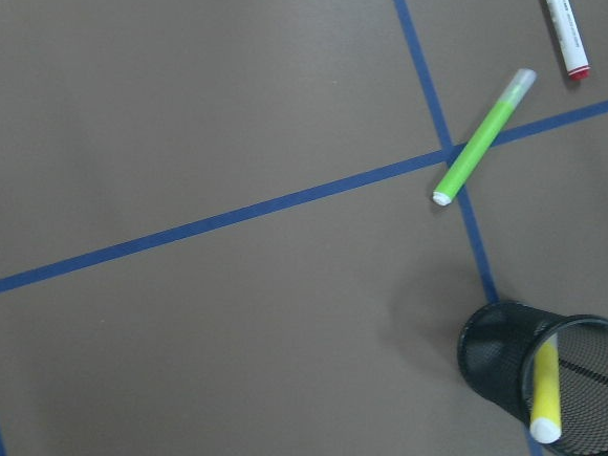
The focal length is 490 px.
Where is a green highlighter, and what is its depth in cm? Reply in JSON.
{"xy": [502, 110], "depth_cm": 38.1}
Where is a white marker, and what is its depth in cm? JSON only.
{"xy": [577, 62], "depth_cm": 38.5}
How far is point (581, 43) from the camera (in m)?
0.386
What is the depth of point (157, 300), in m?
0.368
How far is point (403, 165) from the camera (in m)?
0.384
